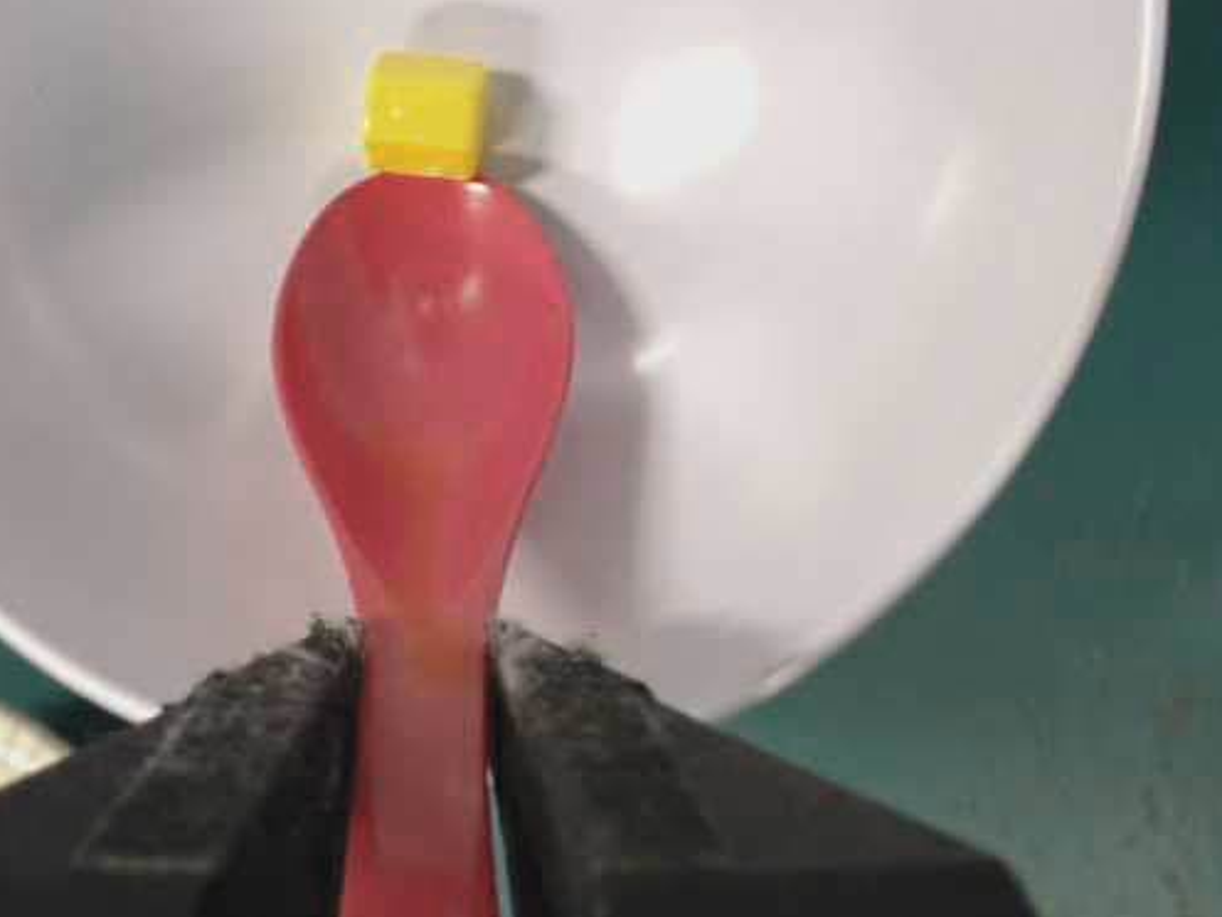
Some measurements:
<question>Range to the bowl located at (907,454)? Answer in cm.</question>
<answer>17.8 cm</answer>
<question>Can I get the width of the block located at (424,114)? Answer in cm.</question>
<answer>1.6 cm</answer>
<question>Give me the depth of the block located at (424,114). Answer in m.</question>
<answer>0.205 m</answer>
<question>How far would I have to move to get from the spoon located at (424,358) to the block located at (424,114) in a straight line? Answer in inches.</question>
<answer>1.5 in</answer>
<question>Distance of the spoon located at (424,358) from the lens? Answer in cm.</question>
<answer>18.8 cm</answer>
